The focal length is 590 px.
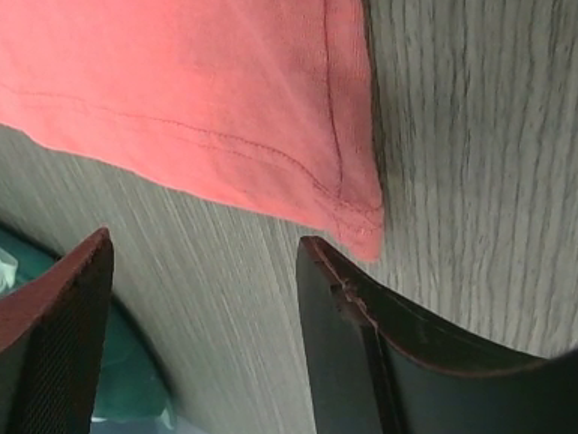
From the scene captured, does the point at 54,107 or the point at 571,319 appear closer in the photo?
the point at 571,319

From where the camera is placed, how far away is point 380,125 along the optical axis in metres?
0.152

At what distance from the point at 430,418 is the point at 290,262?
15.9 cm

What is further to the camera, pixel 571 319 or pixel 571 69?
pixel 571 319

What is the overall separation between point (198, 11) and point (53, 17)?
6.9cm

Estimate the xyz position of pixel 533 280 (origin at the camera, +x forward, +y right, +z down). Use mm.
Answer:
(162, 63, 16)

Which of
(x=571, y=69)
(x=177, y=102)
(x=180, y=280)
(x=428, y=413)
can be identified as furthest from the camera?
(x=180, y=280)

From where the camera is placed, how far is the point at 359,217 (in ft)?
0.533

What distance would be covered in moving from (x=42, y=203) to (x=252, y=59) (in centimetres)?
22.4

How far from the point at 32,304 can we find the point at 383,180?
10.3 centimetres

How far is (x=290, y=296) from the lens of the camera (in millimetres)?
242

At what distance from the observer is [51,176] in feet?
0.965

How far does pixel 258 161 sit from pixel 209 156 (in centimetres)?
2.2

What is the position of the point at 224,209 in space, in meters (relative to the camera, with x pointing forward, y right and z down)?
(0.223, -0.025, -0.003)

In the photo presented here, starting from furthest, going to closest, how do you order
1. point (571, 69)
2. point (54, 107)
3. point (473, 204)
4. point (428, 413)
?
point (54, 107)
point (473, 204)
point (571, 69)
point (428, 413)

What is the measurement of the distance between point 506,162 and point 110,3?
11.9cm

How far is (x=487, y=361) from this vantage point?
2.85 inches

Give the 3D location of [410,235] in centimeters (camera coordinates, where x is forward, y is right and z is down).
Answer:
(17.6, 3.5, 0.5)

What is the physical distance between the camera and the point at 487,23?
118 mm

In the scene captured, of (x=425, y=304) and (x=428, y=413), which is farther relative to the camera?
(x=425, y=304)

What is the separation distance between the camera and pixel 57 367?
0.298ft

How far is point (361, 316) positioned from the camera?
0.310 ft

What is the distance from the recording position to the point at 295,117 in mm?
158
